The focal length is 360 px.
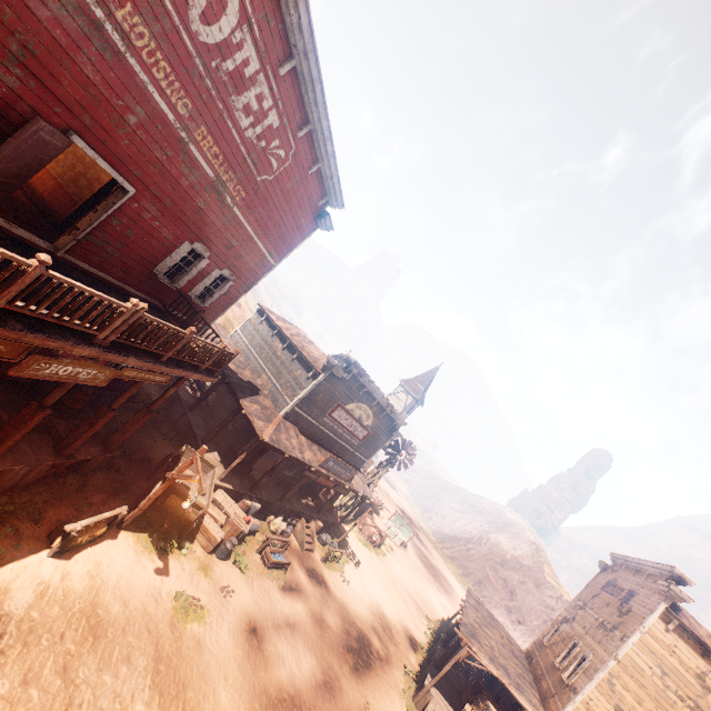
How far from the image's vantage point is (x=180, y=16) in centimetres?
666

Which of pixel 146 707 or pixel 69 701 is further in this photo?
pixel 146 707

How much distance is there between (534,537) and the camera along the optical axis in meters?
70.2

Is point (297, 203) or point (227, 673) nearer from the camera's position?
point (227, 673)

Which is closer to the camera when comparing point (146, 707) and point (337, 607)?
point (146, 707)

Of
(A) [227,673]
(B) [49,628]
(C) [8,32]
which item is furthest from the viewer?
(A) [227,673]

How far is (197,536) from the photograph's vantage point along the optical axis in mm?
12805

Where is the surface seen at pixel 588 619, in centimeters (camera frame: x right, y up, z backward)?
(1283, -1454, -1959)

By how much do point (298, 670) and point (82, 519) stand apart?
869cm

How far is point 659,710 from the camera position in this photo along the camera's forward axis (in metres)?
13.9

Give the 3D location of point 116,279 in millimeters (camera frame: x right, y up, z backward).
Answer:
(-6755, 2147, -10031)

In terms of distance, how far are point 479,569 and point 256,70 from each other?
66.6 metres

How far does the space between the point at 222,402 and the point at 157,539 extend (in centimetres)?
936

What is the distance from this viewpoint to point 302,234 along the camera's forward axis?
15.3 m

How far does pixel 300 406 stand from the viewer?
18.2 metres

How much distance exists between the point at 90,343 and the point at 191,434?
1154 centimetres

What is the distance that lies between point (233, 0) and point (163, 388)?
17.5 meters

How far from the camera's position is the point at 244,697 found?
9.66m

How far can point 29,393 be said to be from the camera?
402 inches

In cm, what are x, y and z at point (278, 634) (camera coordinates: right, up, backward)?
(-272, -985, -1253)

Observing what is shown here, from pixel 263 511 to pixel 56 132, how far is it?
55.0 feet

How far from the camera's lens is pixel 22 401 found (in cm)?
980

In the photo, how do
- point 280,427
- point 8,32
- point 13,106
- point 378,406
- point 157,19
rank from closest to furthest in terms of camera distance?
point 8,32 < point 13,106 < point 157,19 < point 280,427 < point 378,406
